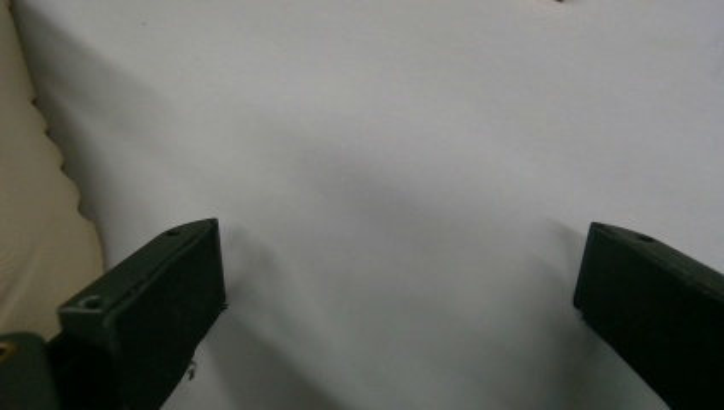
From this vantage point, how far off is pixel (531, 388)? 10.4 centimetres.
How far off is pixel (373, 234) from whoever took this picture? 11.8 centimetres.
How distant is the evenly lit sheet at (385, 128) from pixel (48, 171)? 10.7 centimetres.
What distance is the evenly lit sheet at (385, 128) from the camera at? 12.9 centimetres.
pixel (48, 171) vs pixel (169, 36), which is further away Pixel (169, 36).
